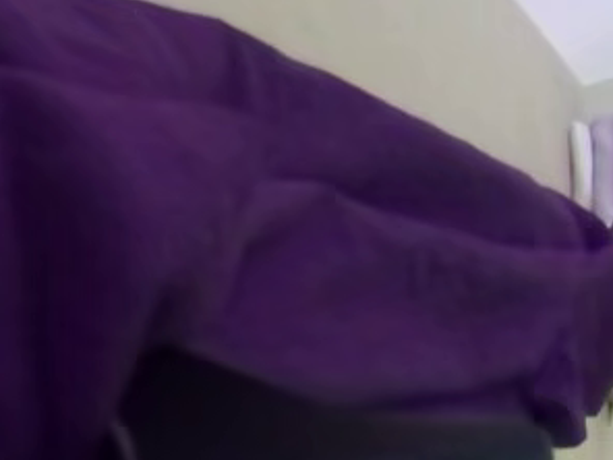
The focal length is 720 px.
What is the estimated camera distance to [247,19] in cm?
23.1

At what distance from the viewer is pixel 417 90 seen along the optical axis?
352mm

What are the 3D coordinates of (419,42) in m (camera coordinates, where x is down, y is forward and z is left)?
(-0.095, 0.370, -0.064)

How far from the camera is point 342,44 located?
0.29 m

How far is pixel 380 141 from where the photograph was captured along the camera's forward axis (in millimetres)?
249

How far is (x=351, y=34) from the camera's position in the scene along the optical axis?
0.980 ft

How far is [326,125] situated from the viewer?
227 mm

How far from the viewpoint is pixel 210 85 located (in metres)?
0.19

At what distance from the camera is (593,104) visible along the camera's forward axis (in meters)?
0.95

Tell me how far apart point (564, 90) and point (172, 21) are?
2.194 feet

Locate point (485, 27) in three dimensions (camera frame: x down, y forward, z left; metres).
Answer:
(-0.137, 0.500, -0.139)

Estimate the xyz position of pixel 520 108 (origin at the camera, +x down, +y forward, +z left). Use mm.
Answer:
(-86, 545, -175)

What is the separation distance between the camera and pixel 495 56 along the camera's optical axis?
50.9cm
